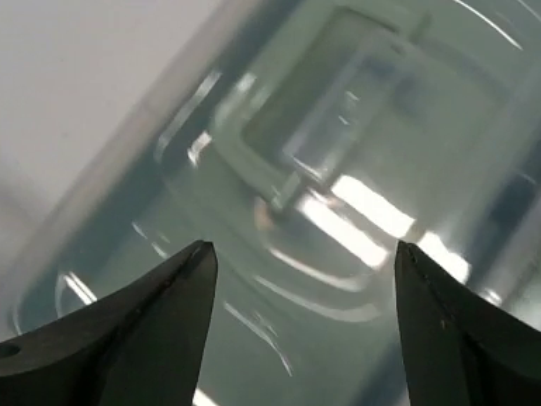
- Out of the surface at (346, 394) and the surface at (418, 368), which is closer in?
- the surface at (418, 368)
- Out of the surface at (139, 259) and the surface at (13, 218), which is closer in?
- the surface at (139, 259)
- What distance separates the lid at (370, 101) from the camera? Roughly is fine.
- 26 centimetres
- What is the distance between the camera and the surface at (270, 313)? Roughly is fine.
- 25 centimetres
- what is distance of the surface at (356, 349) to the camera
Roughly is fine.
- 24 centimetres
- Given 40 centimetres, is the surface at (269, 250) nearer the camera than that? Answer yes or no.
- yes
